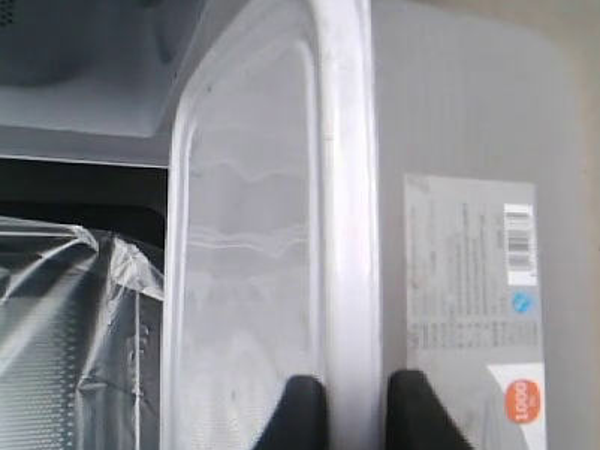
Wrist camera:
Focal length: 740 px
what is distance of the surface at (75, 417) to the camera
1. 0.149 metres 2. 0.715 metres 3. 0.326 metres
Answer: 3. 0.326 metres
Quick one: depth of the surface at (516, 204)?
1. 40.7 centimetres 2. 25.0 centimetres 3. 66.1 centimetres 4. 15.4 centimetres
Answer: 4. 15.4 centimetres
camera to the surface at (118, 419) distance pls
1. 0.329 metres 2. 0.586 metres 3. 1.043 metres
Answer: 1. 0.329 metres
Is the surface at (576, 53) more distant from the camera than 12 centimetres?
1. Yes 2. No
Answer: 1. Yes
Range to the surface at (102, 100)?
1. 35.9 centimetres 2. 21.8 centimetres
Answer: 1. 35.9 centimetres
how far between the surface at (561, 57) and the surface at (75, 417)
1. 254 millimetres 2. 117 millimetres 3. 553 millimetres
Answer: 1. 254 millimetres
